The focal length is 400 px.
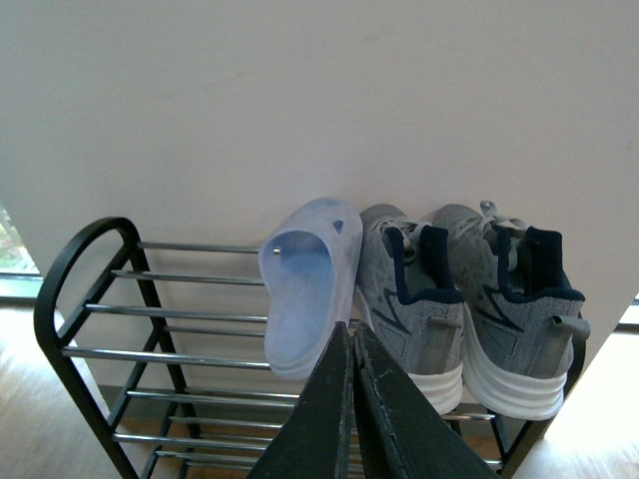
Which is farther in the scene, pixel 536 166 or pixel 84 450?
pixel 84 450

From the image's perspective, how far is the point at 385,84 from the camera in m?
0.427

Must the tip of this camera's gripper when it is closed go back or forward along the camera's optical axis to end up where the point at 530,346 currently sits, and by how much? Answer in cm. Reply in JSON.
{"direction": "forward", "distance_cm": 18.5}

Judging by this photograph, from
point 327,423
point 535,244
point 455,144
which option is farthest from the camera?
point 455,144

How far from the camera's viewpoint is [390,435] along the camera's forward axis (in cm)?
6.3

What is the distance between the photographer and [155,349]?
0.664 meters

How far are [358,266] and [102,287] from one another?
0.300 metres

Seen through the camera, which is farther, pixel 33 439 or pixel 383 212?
pixel 33 439

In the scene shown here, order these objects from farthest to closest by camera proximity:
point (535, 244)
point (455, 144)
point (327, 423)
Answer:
point (455, 144), point (535, 244), point (327, 423)

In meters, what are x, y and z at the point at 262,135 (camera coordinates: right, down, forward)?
(-0.067, -0.127, 0.464)

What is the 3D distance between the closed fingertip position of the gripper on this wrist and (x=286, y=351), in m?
0.257

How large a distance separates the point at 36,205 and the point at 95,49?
237 millimetres

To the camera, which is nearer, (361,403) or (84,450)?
(361,403)

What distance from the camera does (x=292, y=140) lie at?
1.529ft

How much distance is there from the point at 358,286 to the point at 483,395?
145 mm

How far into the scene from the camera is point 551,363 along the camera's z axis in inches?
11.20

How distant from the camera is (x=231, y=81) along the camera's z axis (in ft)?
1.414

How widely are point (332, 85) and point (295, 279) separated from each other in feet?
0.702

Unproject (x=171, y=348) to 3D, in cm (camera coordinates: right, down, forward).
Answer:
(-24.8, 17.4, 66.0)

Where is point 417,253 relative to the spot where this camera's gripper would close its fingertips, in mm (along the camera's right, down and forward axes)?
(83, -13, 270)

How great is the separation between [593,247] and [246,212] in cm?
47.6

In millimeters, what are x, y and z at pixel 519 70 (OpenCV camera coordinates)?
(211, -184, 416)

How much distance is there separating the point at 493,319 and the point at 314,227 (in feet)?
0.601

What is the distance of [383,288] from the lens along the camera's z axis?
33.9 centimetres

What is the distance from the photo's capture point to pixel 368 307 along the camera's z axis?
1.167ft

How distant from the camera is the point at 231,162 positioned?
484mm

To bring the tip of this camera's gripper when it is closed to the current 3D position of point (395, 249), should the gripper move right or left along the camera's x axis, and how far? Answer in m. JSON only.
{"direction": "right", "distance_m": 0.057}
